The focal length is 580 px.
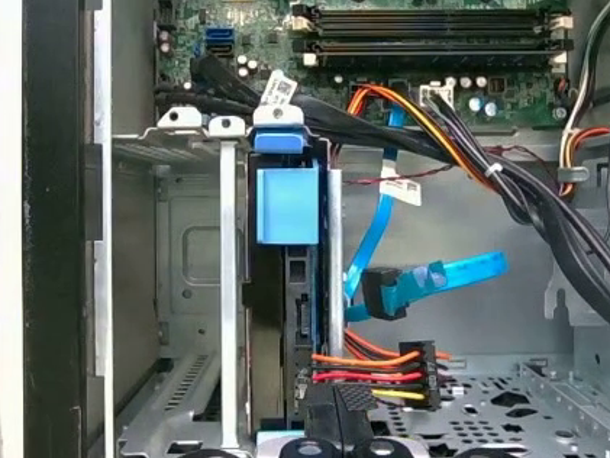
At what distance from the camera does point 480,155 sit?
28.2 cm

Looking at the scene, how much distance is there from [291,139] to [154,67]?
169mm

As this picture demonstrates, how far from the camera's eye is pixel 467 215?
35.9cm

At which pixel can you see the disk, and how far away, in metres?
(280, 315), 0.206 metres

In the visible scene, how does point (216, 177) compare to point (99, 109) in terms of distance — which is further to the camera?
point (216, 177)

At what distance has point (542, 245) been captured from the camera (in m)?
0.360

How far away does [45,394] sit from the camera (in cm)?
18.5

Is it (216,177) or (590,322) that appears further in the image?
(216,177)

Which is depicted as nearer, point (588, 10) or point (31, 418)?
point (31, 418)

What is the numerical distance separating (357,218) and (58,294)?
0.679 ft

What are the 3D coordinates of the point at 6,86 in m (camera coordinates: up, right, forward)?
(0.090, -0.188, 0.353)

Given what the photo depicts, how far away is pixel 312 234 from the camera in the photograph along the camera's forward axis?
0.199 m

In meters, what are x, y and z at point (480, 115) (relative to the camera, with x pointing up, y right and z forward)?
(0.067, 0.104, 0.337)

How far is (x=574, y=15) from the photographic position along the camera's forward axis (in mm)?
344

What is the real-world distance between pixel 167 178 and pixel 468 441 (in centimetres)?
22.0

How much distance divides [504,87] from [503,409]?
17.7cm

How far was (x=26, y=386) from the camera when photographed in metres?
0.184

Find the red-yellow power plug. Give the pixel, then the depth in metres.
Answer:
[396, 364], 0.209 metres

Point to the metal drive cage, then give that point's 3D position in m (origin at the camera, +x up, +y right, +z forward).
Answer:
(178,271), at (-0.026, -0.077, 0.355)

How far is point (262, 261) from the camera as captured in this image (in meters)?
0.205
